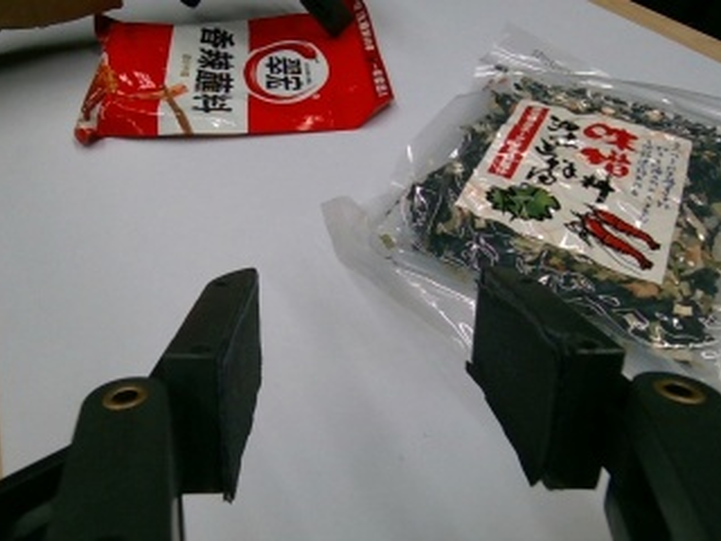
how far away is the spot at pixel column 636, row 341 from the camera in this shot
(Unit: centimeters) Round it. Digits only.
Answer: 21
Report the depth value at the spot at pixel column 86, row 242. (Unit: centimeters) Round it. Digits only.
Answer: 26
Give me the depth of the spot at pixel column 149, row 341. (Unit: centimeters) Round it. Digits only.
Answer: 22
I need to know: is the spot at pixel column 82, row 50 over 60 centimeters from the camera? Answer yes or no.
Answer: No.
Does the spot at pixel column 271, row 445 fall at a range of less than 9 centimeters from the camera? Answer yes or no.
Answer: No.
